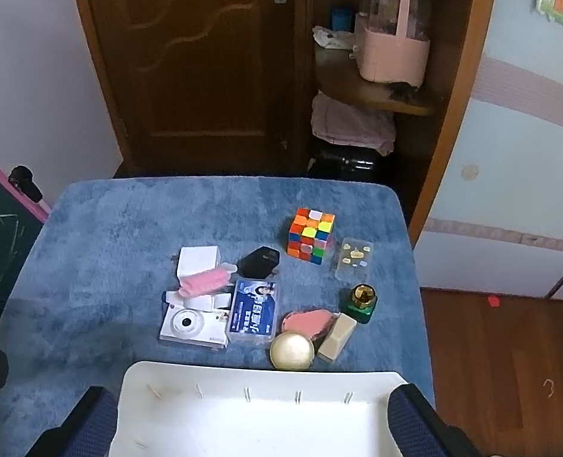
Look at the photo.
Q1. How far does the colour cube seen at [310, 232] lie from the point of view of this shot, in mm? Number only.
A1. 512

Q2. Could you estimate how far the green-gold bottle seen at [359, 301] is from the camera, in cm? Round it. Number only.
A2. 46

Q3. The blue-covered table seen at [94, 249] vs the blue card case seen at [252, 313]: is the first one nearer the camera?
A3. no

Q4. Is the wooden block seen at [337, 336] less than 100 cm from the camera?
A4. yes

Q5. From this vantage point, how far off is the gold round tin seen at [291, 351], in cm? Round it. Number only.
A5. 42

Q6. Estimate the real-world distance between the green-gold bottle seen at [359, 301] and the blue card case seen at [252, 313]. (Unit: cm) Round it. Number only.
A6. 14

